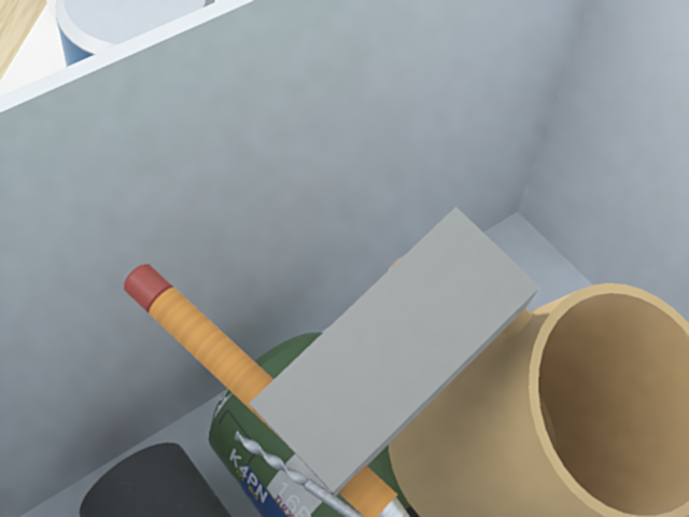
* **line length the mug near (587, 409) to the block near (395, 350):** 4.8 inches.
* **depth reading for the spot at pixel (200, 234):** 14.2 inches.
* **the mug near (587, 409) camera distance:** 14.3 inches.
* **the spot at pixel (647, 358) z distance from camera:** 13.0 inches.
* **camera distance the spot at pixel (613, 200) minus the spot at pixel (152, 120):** 6.6 inches.
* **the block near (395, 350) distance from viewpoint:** 10.6 inches.
